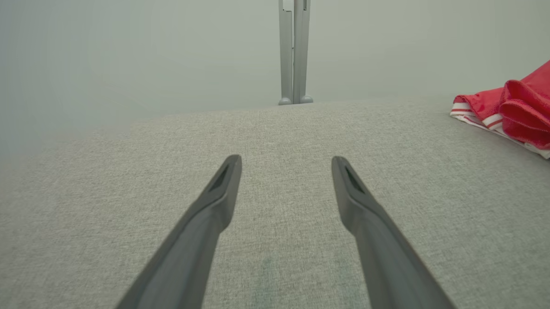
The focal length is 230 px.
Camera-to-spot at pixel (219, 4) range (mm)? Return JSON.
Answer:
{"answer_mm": 511}
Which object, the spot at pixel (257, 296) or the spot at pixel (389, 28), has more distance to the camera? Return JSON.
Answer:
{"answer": "spot at pixel (389, 28)"}
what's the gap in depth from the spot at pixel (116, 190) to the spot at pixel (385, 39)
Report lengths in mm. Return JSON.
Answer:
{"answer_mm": 401}
